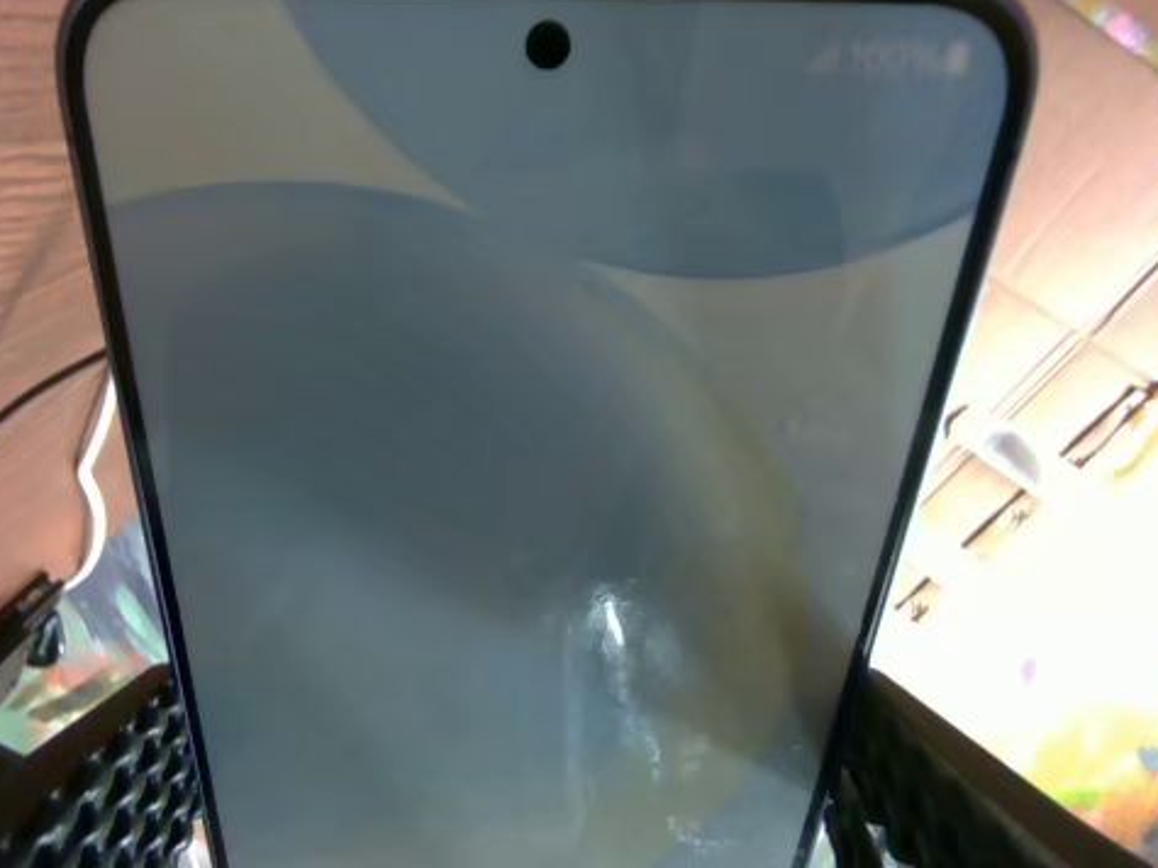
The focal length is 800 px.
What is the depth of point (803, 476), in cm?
7.6
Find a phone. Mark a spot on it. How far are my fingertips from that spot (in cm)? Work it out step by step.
Where the fingertips would meet: pixel (484, 710), depth ≈ 9.5 cm
Phone: pixel (542, 245), depth ≈ 6.8 cm
Forward = object depth - fingertip depth = 6.8 - 9.5 = -2.7 cm
Right of the fingertips ≈ 0.5 cm
Down from the fingertips ≈ -4.9 cm
Total distance = √(forward² + right² + down²) = √((-2.7)² + 0.5² + (-4.9)²) = 5.6 cm
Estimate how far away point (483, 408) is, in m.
0.074
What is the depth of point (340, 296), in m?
0.070
